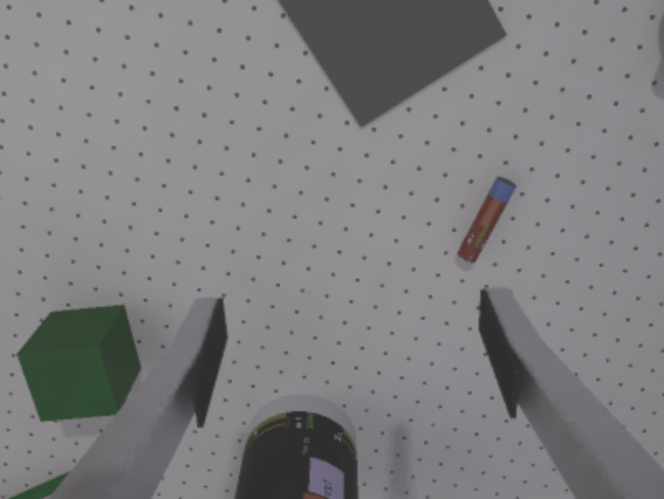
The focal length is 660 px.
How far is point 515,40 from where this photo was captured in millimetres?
293

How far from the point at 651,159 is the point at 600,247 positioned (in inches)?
1.96

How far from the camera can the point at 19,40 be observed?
29.7cm

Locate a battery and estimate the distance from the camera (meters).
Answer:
[485,219], 0.319 meters

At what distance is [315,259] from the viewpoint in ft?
1.117

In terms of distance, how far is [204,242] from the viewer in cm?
33.8

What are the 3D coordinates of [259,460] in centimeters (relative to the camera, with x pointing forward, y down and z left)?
(33.7, 10.6, 3.7)

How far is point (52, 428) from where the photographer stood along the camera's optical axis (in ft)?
1.275

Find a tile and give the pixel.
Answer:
(388,2)

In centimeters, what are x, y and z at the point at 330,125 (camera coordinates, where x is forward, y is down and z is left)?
(31.1, -5.9, 0.1)

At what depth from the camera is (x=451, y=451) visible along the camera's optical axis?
0.392 metres

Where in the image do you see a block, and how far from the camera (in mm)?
(80, 363), 321 mm

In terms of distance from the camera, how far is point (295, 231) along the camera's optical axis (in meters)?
0.334

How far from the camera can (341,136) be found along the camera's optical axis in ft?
1.027
